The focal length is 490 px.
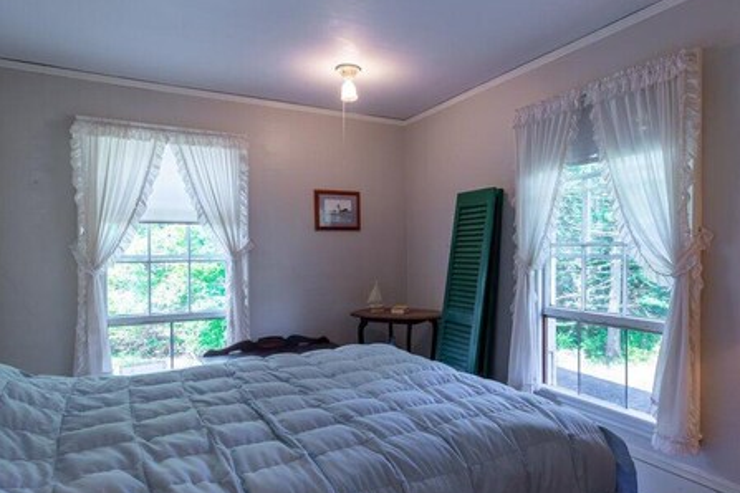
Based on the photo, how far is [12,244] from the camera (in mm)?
3412

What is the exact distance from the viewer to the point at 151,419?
164 cm

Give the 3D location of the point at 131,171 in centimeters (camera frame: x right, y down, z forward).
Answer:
(-171, -54, 367)

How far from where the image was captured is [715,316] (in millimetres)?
2224

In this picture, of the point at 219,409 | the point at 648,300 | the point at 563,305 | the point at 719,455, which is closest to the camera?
the point at 219,409

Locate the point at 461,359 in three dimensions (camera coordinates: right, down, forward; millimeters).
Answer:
(687, 849, 3631)

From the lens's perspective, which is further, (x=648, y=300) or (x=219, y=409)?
(x=648, y=300)

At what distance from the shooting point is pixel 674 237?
2299 millimetres

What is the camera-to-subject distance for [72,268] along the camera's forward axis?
11.6 ft

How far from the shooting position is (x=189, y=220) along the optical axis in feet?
12.8

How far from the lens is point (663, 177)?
2379 mm

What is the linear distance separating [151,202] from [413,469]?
10.4ft

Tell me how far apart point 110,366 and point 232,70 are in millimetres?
2247

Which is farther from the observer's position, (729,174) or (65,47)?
(65,47)

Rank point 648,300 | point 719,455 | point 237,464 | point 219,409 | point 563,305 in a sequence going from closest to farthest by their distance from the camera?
point 237,464
point 219,409
point 719,455
point 648,300
point 563,305

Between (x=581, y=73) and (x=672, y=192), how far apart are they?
1.03 m

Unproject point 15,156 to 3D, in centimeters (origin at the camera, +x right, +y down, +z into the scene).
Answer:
(-235, -60, 343)

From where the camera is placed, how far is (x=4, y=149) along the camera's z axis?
3.41 metres

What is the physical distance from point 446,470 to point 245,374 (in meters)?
1.10

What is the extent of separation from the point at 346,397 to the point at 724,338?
177 centimetres

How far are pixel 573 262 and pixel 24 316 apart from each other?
3.64 m

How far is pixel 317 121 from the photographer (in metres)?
4.38

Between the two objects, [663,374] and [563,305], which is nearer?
[663,374]
